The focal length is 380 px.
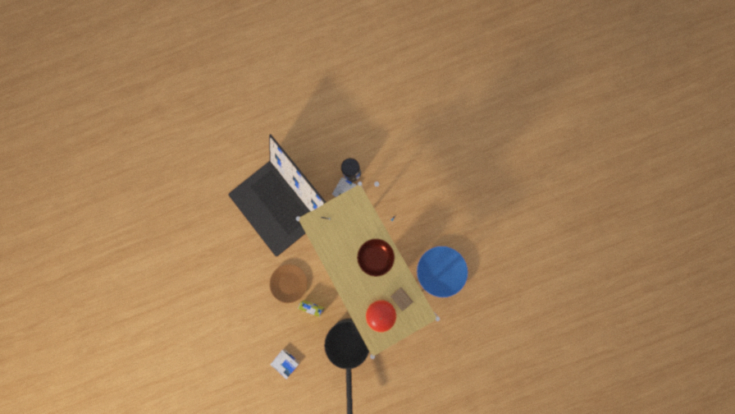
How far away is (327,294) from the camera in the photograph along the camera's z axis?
59.48 inches

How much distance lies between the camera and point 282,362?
1.45 m

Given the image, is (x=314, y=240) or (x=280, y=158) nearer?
(x=314, y=240)

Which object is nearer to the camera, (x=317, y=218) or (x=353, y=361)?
(x=317, y=218)

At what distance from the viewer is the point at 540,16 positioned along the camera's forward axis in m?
1.64

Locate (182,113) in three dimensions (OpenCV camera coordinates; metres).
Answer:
(-0.804, -0.405, 1.647)

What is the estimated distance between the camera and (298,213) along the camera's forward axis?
1550 millimetres

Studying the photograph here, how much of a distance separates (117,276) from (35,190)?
53.9 cm

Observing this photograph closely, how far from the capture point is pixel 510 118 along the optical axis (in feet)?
5.18

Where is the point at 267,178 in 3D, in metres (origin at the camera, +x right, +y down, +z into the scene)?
(-0.415, -0.118, 1.576)

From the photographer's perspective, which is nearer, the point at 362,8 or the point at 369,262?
the point at 369,262

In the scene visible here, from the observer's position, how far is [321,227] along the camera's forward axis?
0.95m

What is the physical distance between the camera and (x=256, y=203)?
156.4cm

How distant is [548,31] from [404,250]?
44.27 inches

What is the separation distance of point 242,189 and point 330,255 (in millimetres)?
794

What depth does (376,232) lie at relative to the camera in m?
0.94

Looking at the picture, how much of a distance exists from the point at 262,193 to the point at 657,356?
165.0cm
